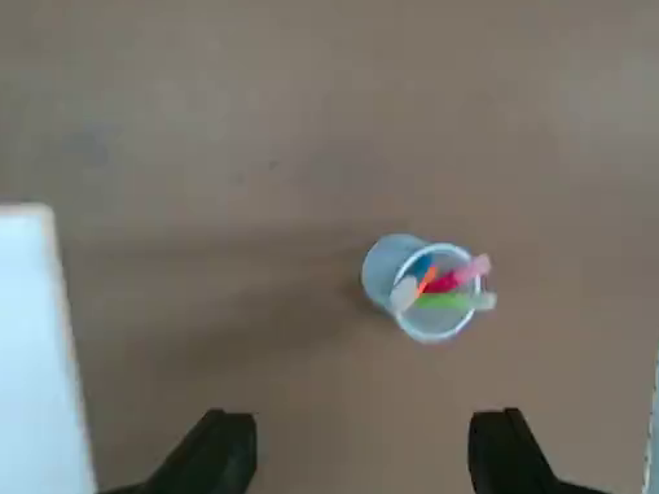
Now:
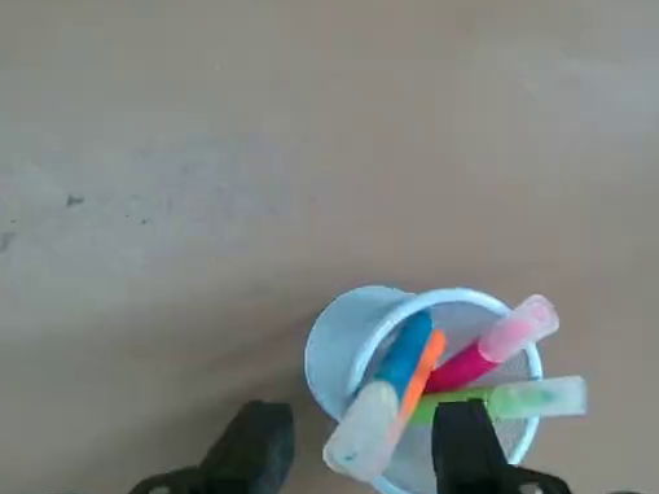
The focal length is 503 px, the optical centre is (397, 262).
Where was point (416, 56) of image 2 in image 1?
[454, 114]
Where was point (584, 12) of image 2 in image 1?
[556, 100]
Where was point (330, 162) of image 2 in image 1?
[397, 166]
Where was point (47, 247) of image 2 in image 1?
[259, 185]
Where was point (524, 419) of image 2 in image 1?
[467, 310]
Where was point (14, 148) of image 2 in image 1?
[254, 134]
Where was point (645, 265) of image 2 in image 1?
[558, 254]
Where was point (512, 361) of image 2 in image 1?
[466, 283]
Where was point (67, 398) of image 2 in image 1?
[254, 259]
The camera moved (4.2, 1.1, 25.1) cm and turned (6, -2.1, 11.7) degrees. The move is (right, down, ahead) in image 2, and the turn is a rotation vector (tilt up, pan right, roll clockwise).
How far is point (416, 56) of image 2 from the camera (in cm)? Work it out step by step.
Match in image 1: (454, 114)
Lens distortion: small
With the camera's turn undone = (454, 114) rotated by (-6, 2.1, -11.7) degrees = (446, 159)
Shift in y = 159 − 56 = 103 px
Pixels from centre = 159 − 262 = -103 px
Depth = (focal length × move down − pixels from centre × move ahead) / shift = (503 × 1.1 − (-103) × 25.1) / 103 = (553.3 − (-2585.3)) / 103 = 3138.6 / 103 = 30.5 cm
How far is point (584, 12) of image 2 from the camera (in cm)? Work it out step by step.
Match in image 1: (556, 100)
Lens distortion: small
With the camera's turn undone = (556, 100) rotated by (-6, 2.1, -11.7) degrees = (541, 125)
Shift in y = 125 − 12 = 113 px
Pixels from centre = 125 − 262 = -137 px
Depth = (focal length × move down − pixels from centre × move ahead) / shift = (503 × 1.1 − (-137) × 25.1) / 113 = (553.3 − (-3438.7)) / 113 = 3992 / 113 = 35.3 cm
